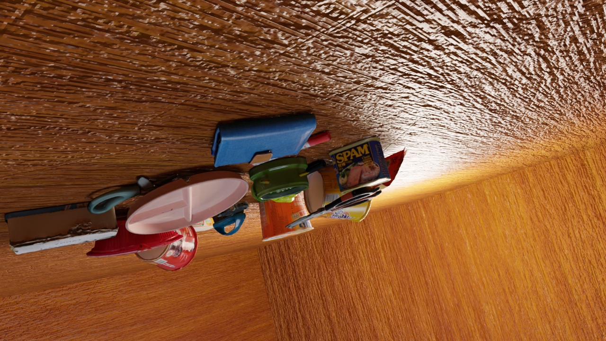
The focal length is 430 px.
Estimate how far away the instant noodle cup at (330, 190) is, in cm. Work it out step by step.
Edges: (305, 201), (371, 201)
True span parallel to the image plane ≈ 14.6 cm
Apparent span = 371 - 305 = 66 px
Distance = focal length * true span / apparent span = 430 * 14.6 / 66 = 95.1 cm
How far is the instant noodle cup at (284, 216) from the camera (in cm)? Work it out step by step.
Edges: (261, 224), (308, 212)
True span parallel to the image plane ≈ 13.9 cm
Apparent span = sqrt((308 - 261)^2 + (224 - 212)^2) = 49 px
Distance = focal length * true span / apparent span = 430 * 13.9 / 49 = 122.0 cm
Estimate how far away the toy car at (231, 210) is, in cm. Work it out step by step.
Edges: (218, 217), (246, 201)
True span parallel to the image plane ≈ 8.4 cm
Apparent span = sqrt((246 - 218)^2 + (217 - 201)^2) = 32 px
Distance = focal length * true span / apparent span = 430 * 8.4 / 32 = 112.9 cm
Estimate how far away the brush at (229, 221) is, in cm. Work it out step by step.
Edges: (213, 228), (245, 216)
True span parallel to the image plane ≈ 9.7 cm
Apparent span = sqrt((245 - 213)^2 + (228 - 216)^2) = 34 px
Distance = focal length * true span / apparent span = 430 * 9.7 / 34 = 122.7 cm
